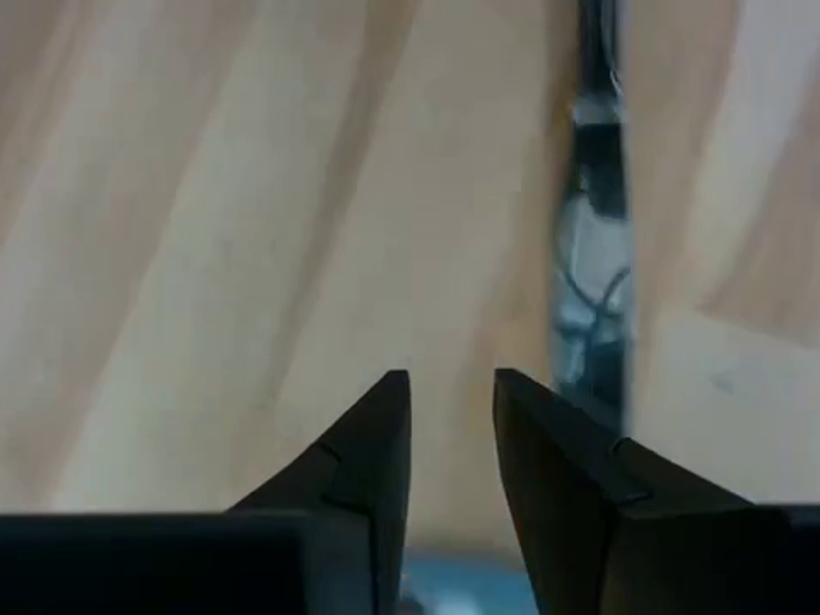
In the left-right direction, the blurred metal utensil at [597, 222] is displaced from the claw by 40 millimeters right.
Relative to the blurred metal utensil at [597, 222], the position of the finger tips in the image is lower.
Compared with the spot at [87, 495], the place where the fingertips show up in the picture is higher.
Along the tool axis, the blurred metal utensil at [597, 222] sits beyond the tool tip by 52 millimeters.
